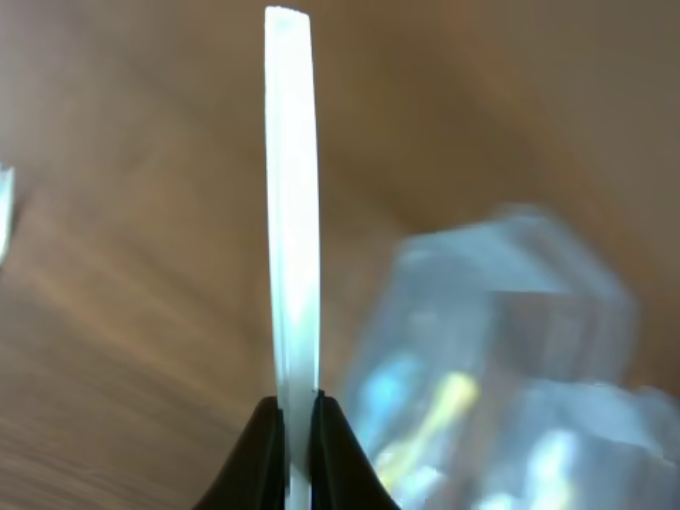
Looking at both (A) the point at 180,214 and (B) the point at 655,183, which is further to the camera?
(B) the point at 655,183

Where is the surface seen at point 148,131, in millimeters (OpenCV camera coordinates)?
(-112, -72, 258)

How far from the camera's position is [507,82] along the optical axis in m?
0.428

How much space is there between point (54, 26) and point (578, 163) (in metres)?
0.463

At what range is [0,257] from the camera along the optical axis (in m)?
0.215

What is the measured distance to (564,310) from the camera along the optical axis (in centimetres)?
45.0

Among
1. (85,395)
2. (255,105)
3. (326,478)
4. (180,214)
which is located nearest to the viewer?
(326,478)

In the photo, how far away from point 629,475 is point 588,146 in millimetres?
305

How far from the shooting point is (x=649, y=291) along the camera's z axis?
54.1 cm

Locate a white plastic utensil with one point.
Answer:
(289, 213)

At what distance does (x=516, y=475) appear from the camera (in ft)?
1.344

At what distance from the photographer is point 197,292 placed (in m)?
0.270

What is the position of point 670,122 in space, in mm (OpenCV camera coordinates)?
(306, -123, 452)

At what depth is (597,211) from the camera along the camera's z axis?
493 millimetres

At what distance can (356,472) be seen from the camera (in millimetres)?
63

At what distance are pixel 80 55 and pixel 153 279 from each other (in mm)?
130

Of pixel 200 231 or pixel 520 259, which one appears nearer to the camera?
pixel 200 231

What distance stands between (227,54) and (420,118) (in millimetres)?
159
